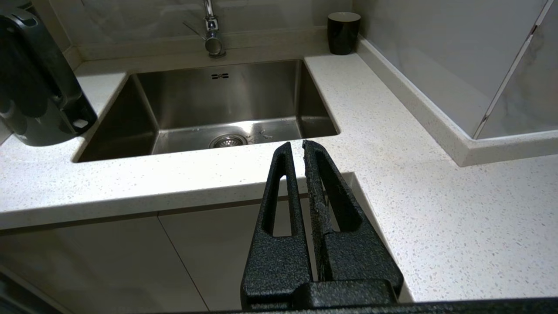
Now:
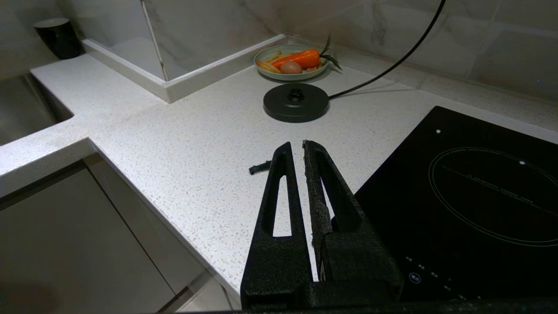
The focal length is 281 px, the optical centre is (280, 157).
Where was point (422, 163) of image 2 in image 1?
out of view
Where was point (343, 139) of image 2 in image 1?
[515, 194]
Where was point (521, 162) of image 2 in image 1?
out of view
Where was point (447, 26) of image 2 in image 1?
out of view
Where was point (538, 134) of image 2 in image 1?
out of view
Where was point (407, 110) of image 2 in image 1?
out of view
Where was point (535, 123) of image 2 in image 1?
out of view
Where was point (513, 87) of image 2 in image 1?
out of view
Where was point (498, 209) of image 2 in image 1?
out of view
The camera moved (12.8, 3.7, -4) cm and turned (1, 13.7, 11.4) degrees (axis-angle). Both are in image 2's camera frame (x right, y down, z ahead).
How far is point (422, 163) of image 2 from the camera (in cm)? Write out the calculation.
Same point in image 1: out of view, so can't triangulate
Depth ≈ 45.7 cm
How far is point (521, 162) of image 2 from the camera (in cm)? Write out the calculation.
Same point in image 1: out of view, so can't triangulate
Depth ≈ 44.9 cm
